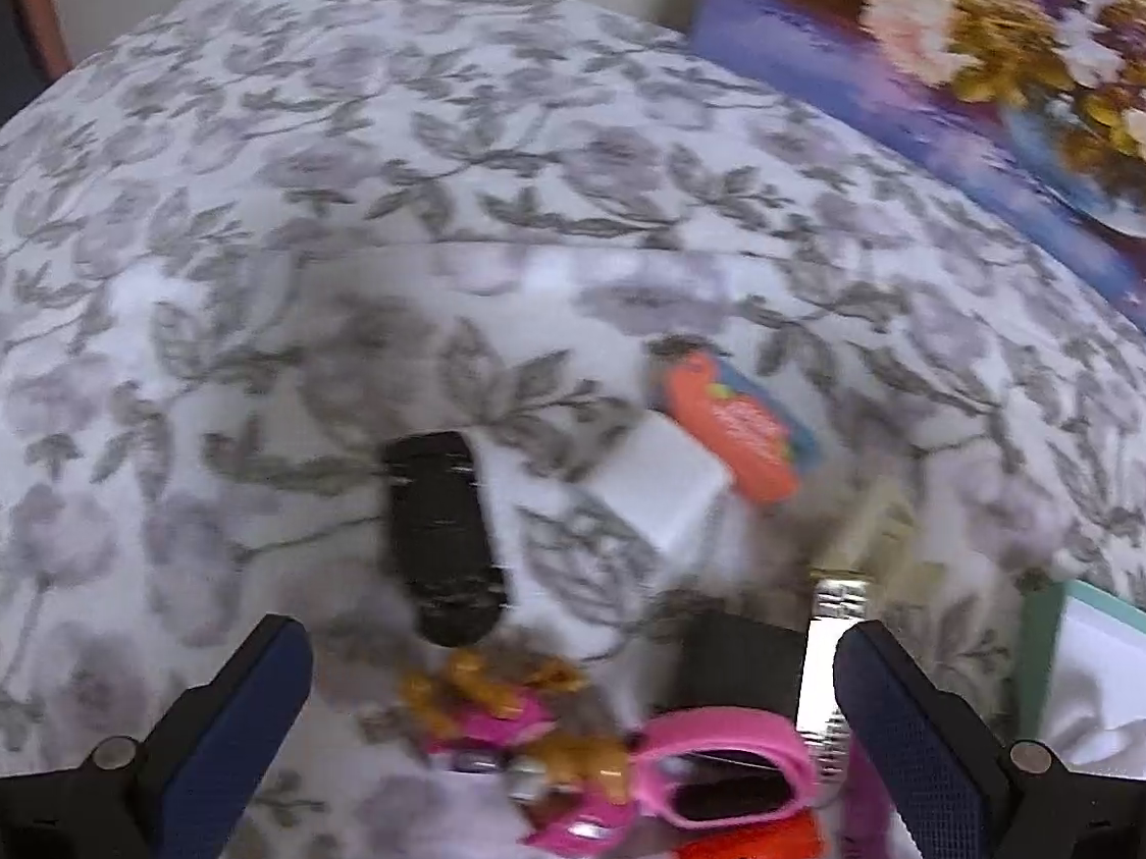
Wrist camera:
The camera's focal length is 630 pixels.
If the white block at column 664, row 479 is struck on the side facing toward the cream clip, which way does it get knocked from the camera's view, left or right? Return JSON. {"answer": "left"}
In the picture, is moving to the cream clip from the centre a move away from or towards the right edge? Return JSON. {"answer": "towards"}
